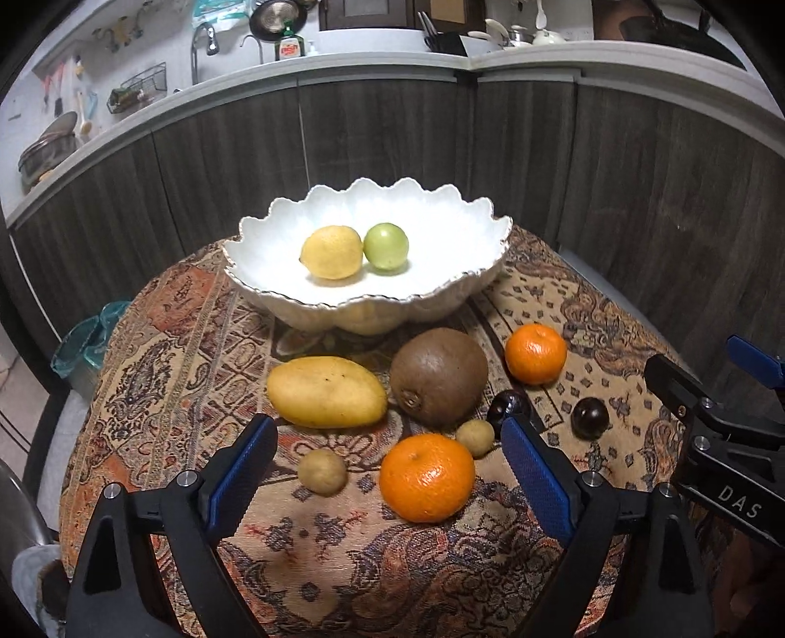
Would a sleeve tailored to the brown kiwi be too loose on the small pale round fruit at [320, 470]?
yes
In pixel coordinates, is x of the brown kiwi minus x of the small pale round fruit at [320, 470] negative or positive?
positive
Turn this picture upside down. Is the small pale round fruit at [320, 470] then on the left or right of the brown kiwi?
right
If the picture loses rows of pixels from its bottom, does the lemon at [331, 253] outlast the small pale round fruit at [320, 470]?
yes
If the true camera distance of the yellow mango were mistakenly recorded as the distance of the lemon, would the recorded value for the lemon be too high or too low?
too low
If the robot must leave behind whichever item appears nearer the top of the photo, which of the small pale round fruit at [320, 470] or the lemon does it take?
the small pale round fruit
